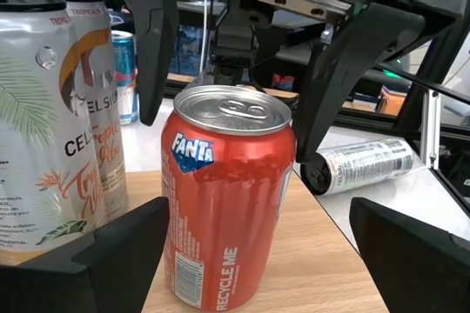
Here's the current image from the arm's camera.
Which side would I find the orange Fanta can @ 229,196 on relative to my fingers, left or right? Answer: left
